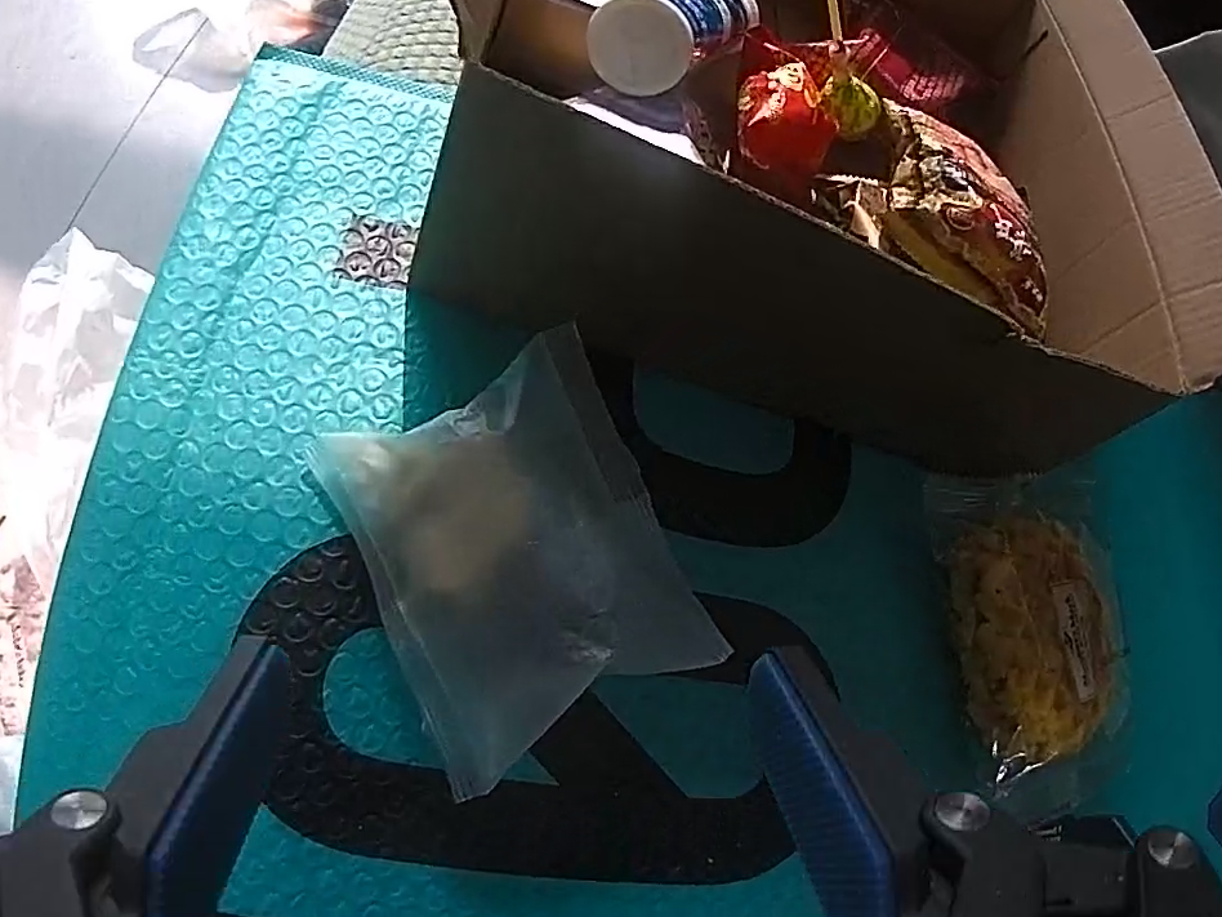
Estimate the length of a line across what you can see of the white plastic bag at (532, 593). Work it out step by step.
Physical span ≈ 7.0 cm
Edges: (447, 411), (579, 694)
Apparent span = sqrt((579 - 447)^2 + (694 - 411)^2) = 312 px
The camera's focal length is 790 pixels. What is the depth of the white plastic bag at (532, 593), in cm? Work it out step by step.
Distance = focal length * physical span / apparent span = 790 * 7.0 / 312 = 17.7 cm
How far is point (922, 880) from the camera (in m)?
0.067
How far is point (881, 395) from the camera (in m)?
0.213
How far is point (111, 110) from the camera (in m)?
0.687
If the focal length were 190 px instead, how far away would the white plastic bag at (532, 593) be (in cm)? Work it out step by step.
Distance = focal length * physical span / apparent span = 190 * 7.0 / 312 = 4.3 cm
